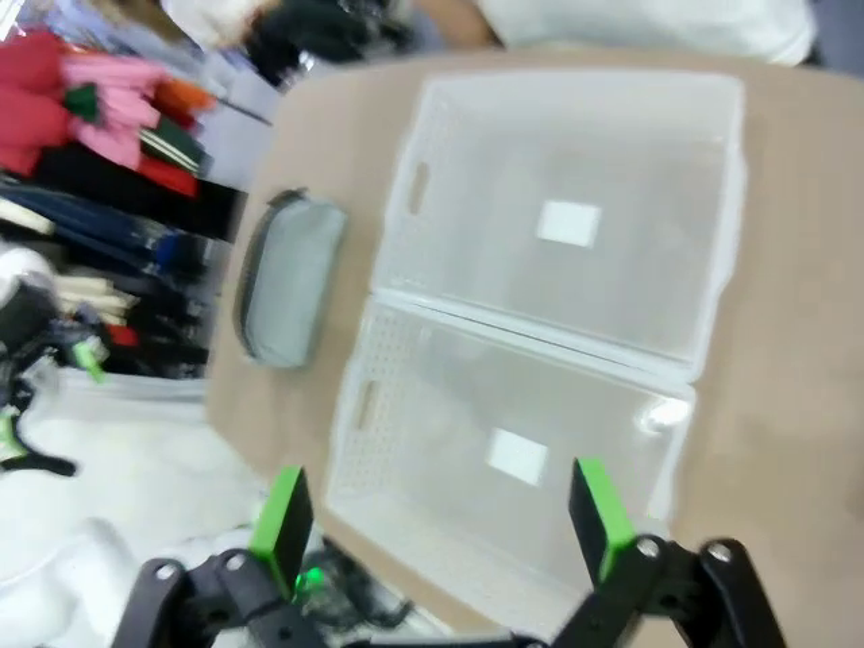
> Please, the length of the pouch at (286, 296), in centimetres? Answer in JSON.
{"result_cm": 21.0}
